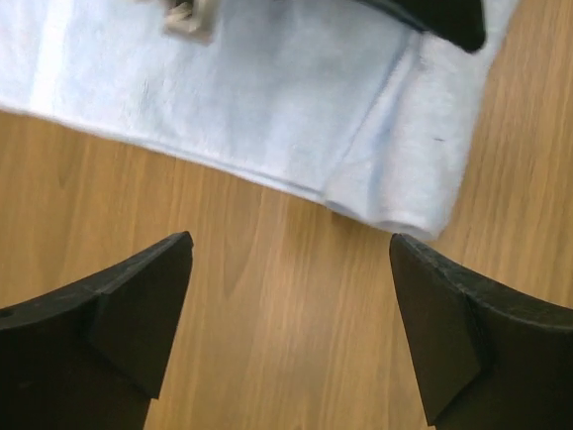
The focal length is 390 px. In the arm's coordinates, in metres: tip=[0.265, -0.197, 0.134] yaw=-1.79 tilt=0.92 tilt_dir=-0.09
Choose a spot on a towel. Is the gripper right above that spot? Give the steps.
Towel: at (315, 98)
Spot straight below the gripper: (326, 224)
Error right in the picture ~ -0.007 m
Error up in the picture ~ 0.086 m
Picture right, in the arm's axes = (cos(yaw), sin(yaw)) = (cos(-1.79), sin(-1.79)) = (-0.217, -0.976)
Picture up, in the arm's axes = (-sin(yaw), cos(yaw)) = (0.976, -0.217)
Move = error right * picture right + error up * picture up = -0.007 * (-0.217, -0.976) + 0.086 * (0.976, -0.217) = (0.085, -0.012) m
New position = tip + move = (0.265, -0.197) + (0.085, -0.012) = (0.350, -0.209) m
Length of the move = sqrt(0.085**2 + (-0.012)**2) = 0.086 m
Lined up (within 0.02 m)? 0.086 >= 0.02, so no
